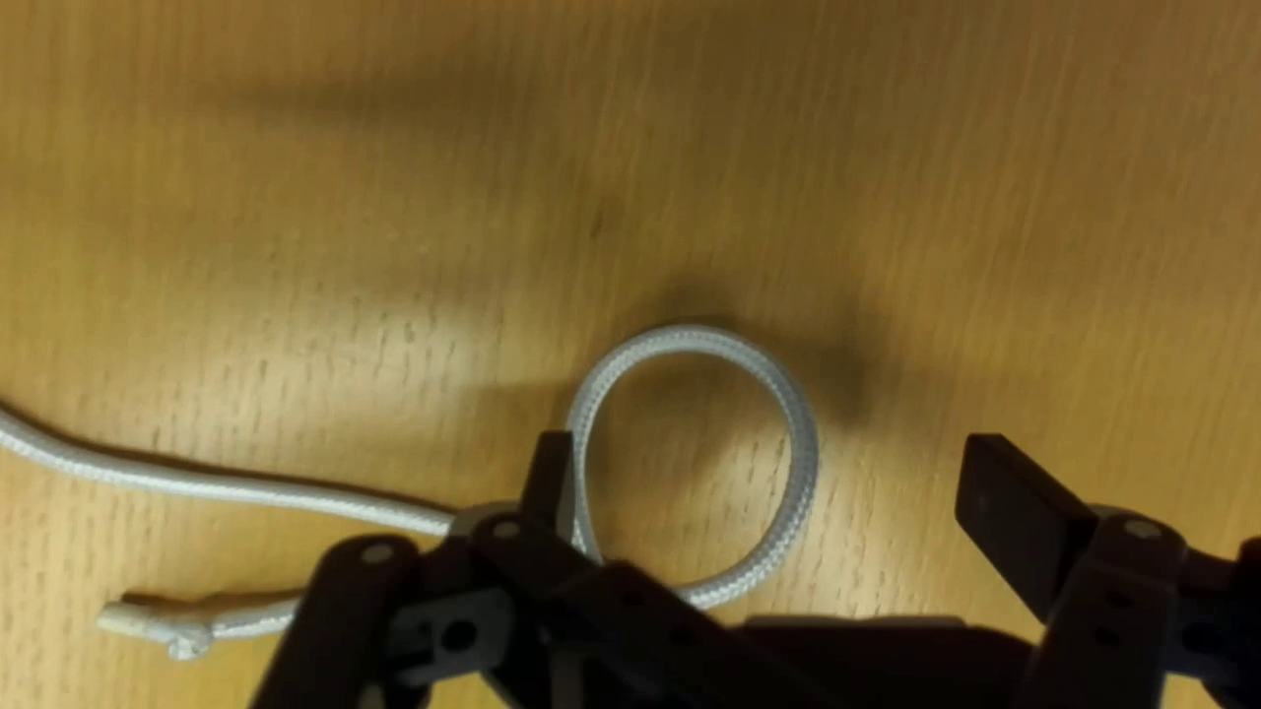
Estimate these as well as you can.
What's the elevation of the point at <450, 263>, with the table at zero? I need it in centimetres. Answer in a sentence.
Its height is 0.0 centimetres.
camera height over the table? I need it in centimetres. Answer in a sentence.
The camera is at 18.3 centimetres.
